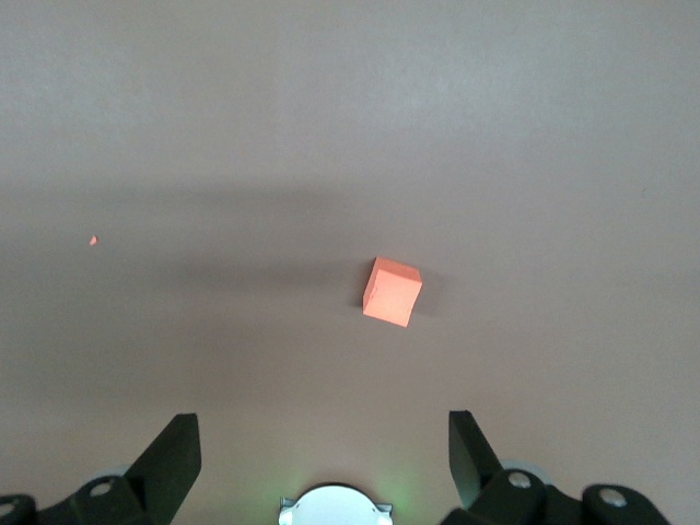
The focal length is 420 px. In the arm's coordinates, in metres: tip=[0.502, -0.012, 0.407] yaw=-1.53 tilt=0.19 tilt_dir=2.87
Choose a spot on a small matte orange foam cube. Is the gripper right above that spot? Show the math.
Small matte orange foam cube: pixel (395, 283)
Spot straight below the gripper: (358, 218)
Offset right in the image ≈ 0.046 m
Offset up in the image ≈ -0.071 m
Image right, in the arm's axes = (cos(yaw), sin(yaw)) = (cos(-1.53), sin(-1.53)) = (0.041, -0.999)
Image up, in the arm's axes = (-sin(yaw), cos(yaw)) = (0.999, 0.041)
Move = offset right × image right + offset up × image up = 0.046 × (0.041, -0.999) + (-0.071) × (0.999, 0.041) = (-0.069, -0.049) m
Target = tip + move = (0.502, -0.012) + (-0.069, -0.049) = (0.433, -0.061) m
Distance to move = √((-0.069)² + (-0.049)²) = 0.085 m
Lined up (within 0.02 m)? 0.085 ≥ 0.02, so no
